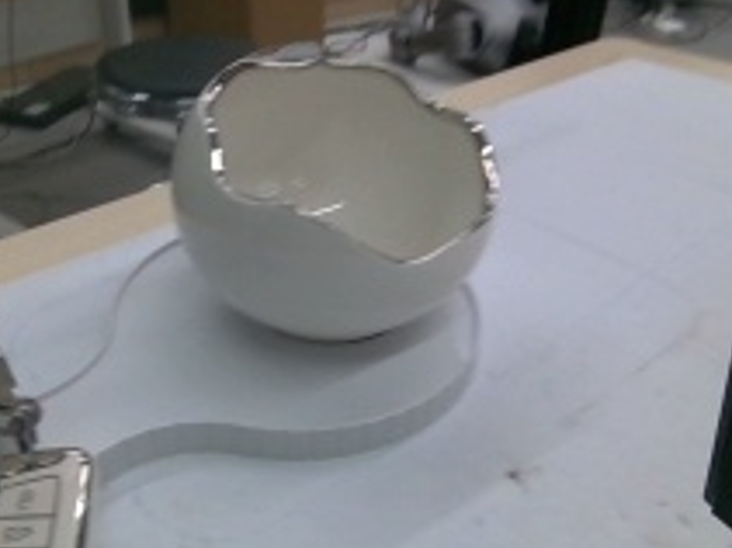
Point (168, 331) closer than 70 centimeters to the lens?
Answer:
Yes
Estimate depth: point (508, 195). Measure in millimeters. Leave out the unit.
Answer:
485
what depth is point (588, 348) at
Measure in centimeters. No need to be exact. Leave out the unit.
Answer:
36
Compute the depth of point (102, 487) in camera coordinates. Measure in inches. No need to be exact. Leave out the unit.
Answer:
10
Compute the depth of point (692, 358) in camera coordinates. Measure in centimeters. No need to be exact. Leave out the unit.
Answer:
36
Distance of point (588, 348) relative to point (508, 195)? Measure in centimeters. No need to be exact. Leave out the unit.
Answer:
15
